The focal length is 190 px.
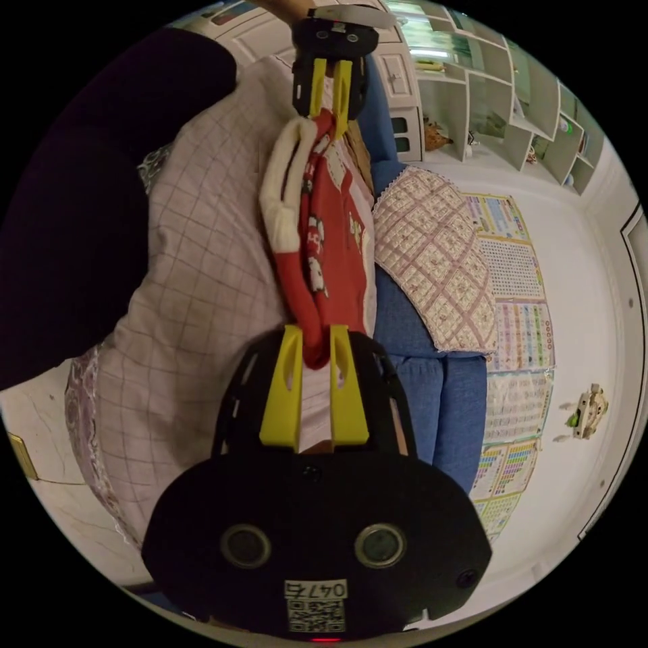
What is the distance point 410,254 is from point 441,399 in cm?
114.6

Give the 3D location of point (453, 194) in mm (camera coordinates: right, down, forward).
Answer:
(1351, -1462, 1451)

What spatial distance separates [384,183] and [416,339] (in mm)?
1491

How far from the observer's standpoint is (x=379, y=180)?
149.3cm

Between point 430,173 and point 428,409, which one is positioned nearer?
point 428,409

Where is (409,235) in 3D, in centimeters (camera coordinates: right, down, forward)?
(66.2, -77.5, 134.9)

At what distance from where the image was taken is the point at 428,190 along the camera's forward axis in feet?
4.751

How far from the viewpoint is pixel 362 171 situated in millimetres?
1227

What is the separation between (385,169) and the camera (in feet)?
4.966

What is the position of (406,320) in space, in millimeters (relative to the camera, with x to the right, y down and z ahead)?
(572, -82, 1322)

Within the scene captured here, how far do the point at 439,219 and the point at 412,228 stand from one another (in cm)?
36.3

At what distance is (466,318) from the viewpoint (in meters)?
1.256

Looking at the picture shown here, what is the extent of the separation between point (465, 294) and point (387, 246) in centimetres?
73.4

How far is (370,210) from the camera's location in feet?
4.426

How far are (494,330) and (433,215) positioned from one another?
3.804ft

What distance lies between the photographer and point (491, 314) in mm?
1287

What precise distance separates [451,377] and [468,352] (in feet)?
0.822

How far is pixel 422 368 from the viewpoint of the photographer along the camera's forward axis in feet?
4.178

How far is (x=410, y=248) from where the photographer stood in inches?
52.49
